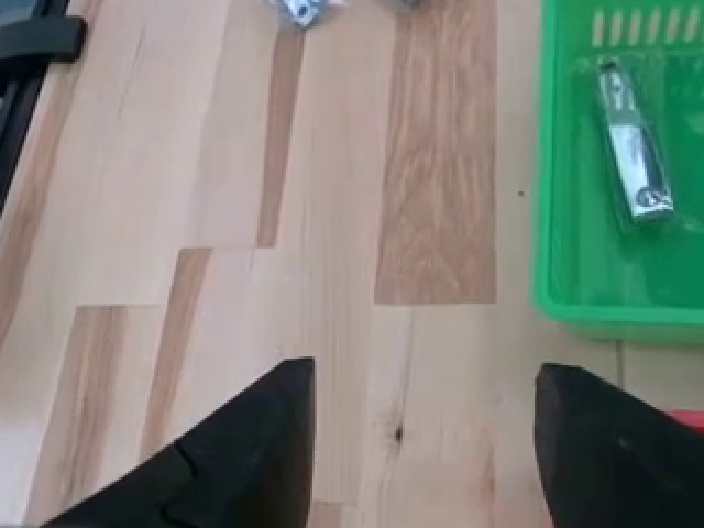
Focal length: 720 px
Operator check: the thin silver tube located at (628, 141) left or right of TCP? right
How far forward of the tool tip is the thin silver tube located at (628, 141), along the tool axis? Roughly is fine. 0.17 m
